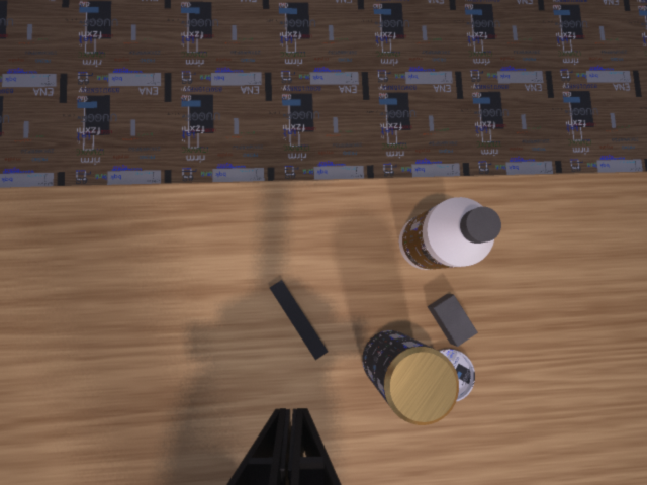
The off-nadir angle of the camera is 7°.
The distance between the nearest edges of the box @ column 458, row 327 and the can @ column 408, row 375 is 1.5 inches.
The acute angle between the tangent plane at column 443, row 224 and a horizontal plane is 55°.
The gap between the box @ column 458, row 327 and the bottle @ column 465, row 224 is 1.3 inches.
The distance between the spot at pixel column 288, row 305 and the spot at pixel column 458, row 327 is 7.7 inches.
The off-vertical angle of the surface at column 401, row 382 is 90°.
